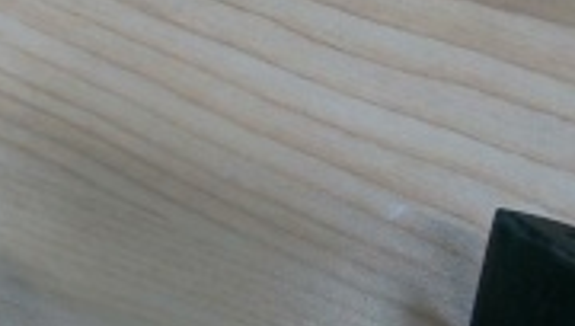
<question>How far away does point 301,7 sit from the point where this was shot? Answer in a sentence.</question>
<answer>Point 301,7 has a depth from the camera of 0.140m.</answer>
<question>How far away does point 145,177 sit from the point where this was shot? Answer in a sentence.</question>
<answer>Point 145,177 has a depth from the camera of 0.114m.</answer>
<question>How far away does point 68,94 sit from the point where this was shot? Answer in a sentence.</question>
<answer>Point 68,94 has a depth from the camera of 0.120m.</answer>
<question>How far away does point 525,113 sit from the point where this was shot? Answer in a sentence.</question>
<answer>Point 525,113 has a depth from the camera of 0.134m.</answer>
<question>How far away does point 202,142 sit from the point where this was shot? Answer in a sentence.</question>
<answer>Point 202,142 has a depth from the camera of 0.119m.</answer>
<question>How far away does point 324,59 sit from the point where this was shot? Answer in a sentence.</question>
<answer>Point 324,59 has a depth from the camera of 0.134m.</answer>
